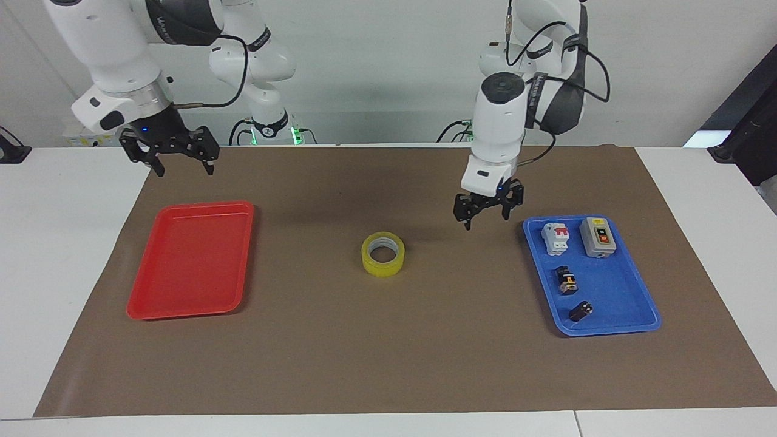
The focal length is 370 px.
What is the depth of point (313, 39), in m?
1.575
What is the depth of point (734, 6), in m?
1.541
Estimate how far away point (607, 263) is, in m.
0.995
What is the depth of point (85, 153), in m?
1.198
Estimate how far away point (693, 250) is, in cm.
103.6
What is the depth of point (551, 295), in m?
0.913
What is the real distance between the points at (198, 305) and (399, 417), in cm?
54.1
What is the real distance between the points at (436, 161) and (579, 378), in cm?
71.6
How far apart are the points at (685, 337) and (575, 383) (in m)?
0.316
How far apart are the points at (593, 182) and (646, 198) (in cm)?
15.5
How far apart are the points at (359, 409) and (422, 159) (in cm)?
75.6
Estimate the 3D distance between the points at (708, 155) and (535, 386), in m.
1.056
